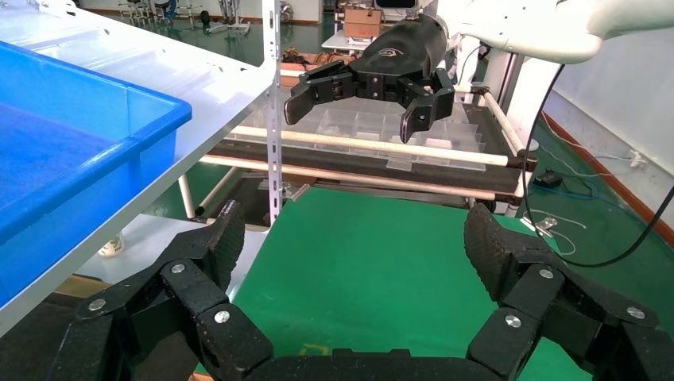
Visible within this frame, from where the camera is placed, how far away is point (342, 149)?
0.984 metres

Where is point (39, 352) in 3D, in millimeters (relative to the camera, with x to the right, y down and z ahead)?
(-450, 238, 518)

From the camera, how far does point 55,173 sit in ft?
1.043

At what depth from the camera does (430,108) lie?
0.913 ft

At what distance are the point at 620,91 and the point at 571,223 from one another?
3.393ft

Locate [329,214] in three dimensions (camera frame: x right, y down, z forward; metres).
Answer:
(-0.018, 0.042, 0.729)

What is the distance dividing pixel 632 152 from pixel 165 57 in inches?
106.69

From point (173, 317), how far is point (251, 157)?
0.911 metres

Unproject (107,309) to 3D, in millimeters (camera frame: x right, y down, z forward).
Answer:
(-61, 30, 90)

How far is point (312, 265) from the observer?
60.6cm

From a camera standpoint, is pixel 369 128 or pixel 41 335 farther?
pixel 369 128

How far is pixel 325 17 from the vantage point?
4619 millimetres

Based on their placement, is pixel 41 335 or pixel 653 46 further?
pixel 653 46

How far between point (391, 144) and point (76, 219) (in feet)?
2.558

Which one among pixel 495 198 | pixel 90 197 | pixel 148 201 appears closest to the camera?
pixel 90 197

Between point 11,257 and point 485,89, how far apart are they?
4.788 feet

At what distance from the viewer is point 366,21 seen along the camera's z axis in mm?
2598

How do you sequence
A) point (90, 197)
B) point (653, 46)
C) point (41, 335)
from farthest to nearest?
point (653, 46)
point (41, 335)
point (90, 197)

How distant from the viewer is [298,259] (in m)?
0.616

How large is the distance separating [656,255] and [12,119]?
2600mm

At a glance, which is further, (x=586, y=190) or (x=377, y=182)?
(x=586, y=190)

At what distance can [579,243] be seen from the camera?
1.908 meters

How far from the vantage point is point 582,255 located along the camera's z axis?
6.003ft
